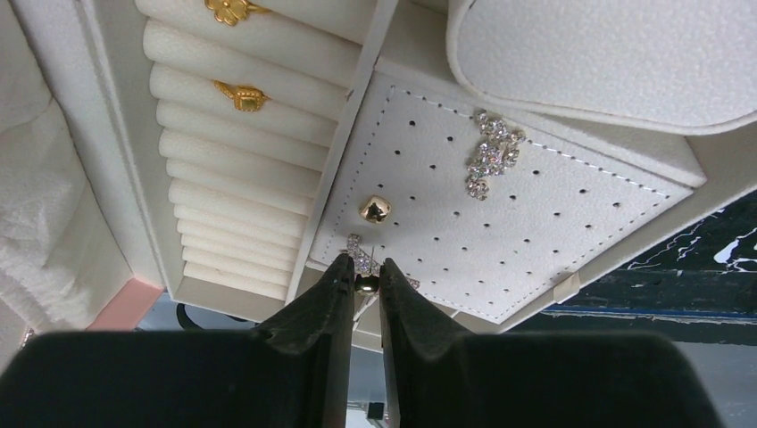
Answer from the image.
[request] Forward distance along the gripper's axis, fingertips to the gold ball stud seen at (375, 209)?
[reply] 0.9 centimetres.
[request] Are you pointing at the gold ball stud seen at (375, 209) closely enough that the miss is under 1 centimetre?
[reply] no
